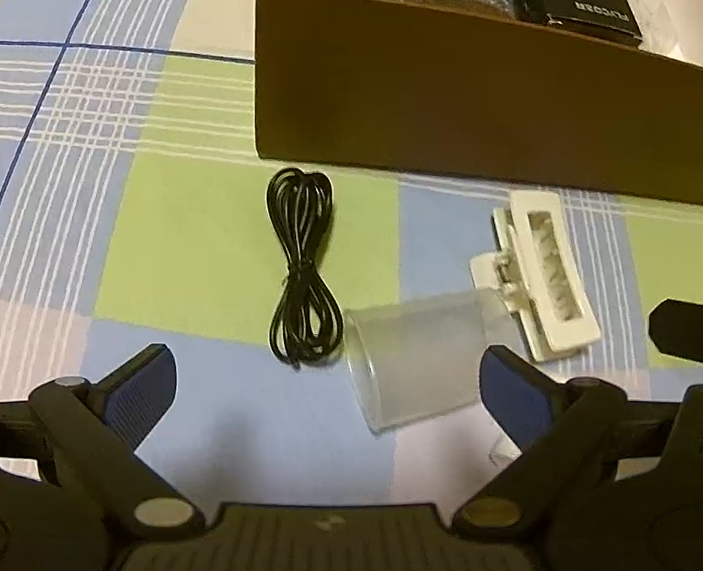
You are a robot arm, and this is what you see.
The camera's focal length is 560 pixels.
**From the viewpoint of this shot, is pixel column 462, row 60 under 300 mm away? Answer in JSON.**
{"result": true}

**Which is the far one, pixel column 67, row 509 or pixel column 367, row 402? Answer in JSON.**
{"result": "pixel column 367, row 402"}

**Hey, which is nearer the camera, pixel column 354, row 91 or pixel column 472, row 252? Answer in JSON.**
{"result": "pixel column 354, row 91"}

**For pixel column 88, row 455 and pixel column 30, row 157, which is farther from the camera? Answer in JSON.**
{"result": "pixel column 30, row 157"}

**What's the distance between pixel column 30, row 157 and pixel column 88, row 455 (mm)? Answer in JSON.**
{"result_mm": 262}

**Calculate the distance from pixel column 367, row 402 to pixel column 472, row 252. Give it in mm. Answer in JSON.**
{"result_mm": 103}

